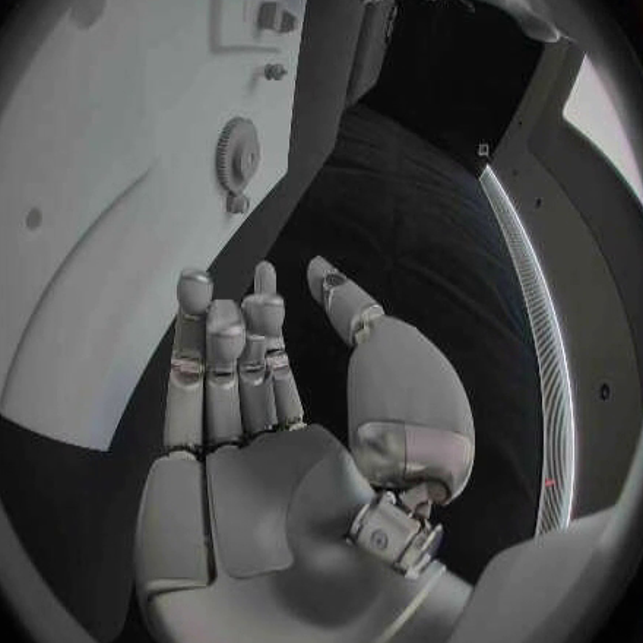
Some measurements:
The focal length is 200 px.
* **more remote of the spot at x=138, y=205 and the spot at x=477, y=312:** spot at x=477, y=312
* **nearer item, the spot at x=154, y=187 vs the spot at x=396, y=173:** spot at x=154, y=187
* **greater camera distance (the spot at x=459, y=347, the spot at x=146, y=217):** spot at x=459, y=347
* **the spot at x=477, y=312 ↔ the spot at x=396, y=173 distance (cm):** 97
* **the spot at x=459, y=222 camera range (cm):** 125
